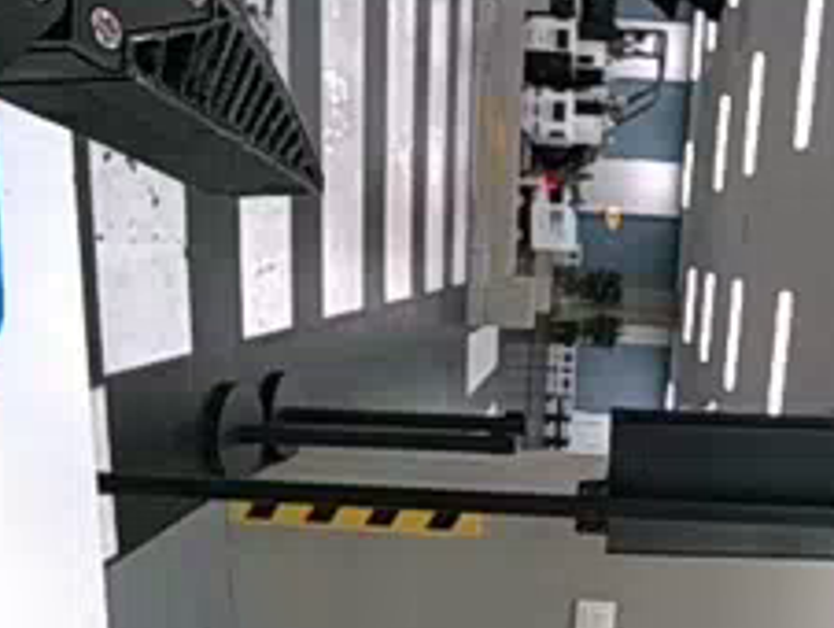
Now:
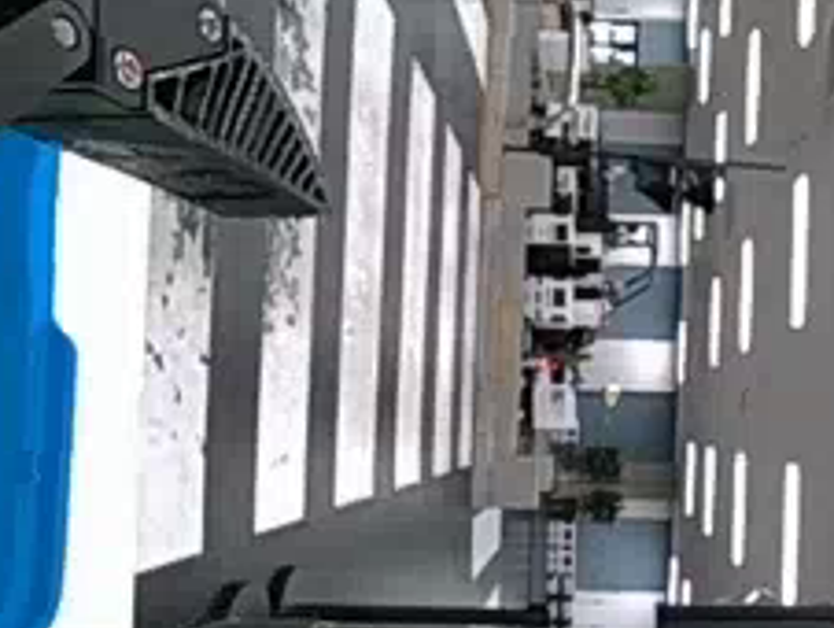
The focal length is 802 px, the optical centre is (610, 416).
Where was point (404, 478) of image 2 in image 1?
[395, 292]
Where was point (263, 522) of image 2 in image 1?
[252, 328]
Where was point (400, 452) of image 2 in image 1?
[390, 266]
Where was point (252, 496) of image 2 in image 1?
[239, 302]
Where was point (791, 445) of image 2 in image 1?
[786, 272]
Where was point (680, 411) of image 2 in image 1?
[684, 237]
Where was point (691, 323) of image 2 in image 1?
[699, 143]
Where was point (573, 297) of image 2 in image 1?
[574, 111]
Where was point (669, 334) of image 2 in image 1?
[676, 155]
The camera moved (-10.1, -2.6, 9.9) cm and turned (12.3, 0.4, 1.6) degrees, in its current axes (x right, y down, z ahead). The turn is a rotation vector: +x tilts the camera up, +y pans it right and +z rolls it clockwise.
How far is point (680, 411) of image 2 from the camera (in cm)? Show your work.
Match in image 1: (684, 237)
Lens distortion: small
Corrected for the turn = (684, 237) rotated by (-12.3, -0.4, -1.6) degrees = (674, 410)
Parallax in x = 674 − 680 = -6 px, too small to triangulate
Depth by eye ≈ 1102.3 cm
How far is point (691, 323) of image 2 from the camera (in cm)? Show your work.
Match in image 1: (699, 143)
Lens distortion: small
Corrected for the turn = (699, 143) rotated by (-12.3, -0.4, -1.6) degrees = (684, 323)
Parallax in x = 684 − 691 = -7 px, too small to triangulate
Depth by eye ≈ 1099.0 cm
